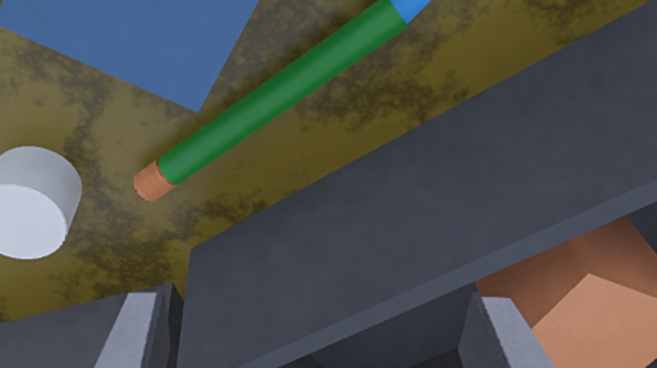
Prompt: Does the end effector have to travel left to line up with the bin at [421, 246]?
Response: no

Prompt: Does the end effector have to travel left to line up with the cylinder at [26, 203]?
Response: yes

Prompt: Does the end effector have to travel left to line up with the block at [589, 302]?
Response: no

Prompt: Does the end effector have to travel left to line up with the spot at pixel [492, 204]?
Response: no

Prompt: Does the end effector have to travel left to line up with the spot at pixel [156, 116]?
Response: yes

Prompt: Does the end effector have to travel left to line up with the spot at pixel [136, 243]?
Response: yes

